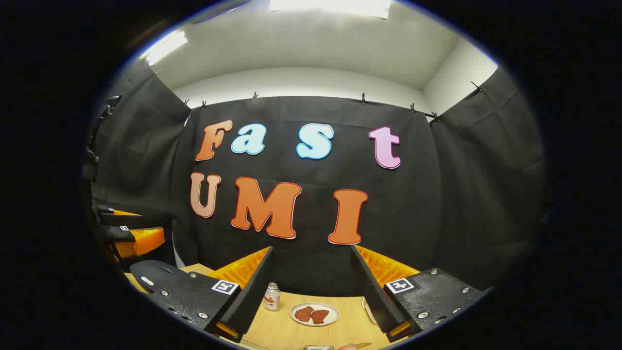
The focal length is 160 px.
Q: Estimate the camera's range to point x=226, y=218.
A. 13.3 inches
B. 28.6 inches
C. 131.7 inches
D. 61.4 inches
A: B. 28.6 inches
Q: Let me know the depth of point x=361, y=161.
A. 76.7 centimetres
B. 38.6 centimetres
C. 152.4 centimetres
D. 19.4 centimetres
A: A. 76.7 centimetres
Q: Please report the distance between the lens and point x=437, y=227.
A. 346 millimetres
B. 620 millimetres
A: B. 620 millimetres
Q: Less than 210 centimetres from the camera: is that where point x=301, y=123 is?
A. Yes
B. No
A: A. Yes
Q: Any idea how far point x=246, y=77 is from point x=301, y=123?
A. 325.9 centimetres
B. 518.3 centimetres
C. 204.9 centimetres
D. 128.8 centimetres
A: C. 204.9 centimetres
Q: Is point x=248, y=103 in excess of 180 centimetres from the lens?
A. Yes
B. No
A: B. No
